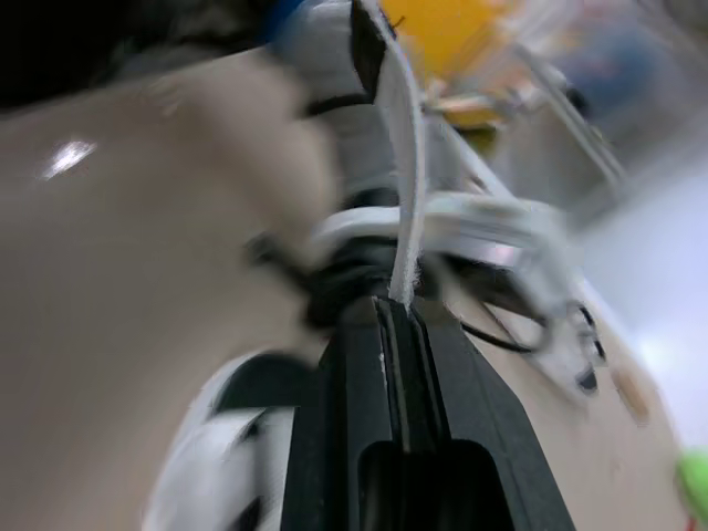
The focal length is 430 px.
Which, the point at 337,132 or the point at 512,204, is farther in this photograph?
the point at 337,132

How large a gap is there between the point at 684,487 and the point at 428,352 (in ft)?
2.069

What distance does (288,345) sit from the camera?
20.9 cm

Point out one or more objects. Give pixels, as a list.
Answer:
- strap (405, 165)

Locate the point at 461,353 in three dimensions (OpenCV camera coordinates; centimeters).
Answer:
(1.7, 1.4, 7.0)

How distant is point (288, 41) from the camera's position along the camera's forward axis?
0.239 m

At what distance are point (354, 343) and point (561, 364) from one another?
391 millimetres

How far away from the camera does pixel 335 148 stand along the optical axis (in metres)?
0.242

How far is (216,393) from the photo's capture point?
169 millimetres

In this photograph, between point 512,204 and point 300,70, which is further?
point 300,70

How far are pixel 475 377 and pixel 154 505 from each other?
0.396 ft

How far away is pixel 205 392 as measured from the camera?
168 millimetres

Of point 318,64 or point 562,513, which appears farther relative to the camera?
point 318,64

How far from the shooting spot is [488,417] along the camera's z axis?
6.1 centimetres

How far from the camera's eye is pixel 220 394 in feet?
0.555

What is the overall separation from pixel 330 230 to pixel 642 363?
2.596ft

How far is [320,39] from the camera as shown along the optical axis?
224mm

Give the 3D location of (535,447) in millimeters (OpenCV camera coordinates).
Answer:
(25, 25, 60)
